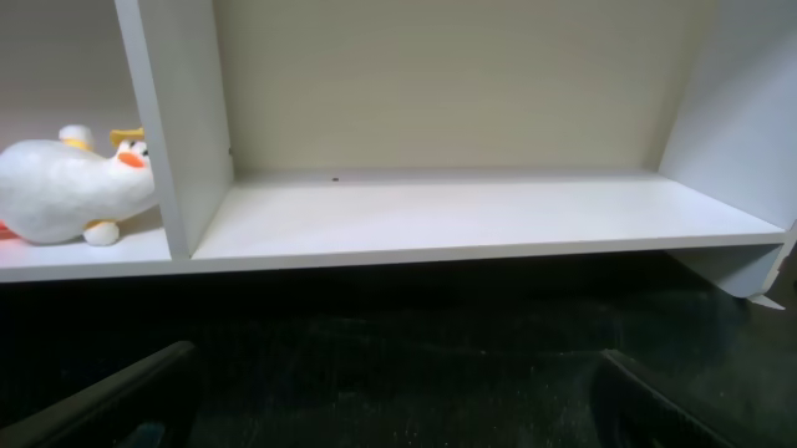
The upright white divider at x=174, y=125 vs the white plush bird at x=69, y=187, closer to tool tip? The upright white divider.
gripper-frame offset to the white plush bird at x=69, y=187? 0.232 m left, 0.035 m down, 0.184 m forward.
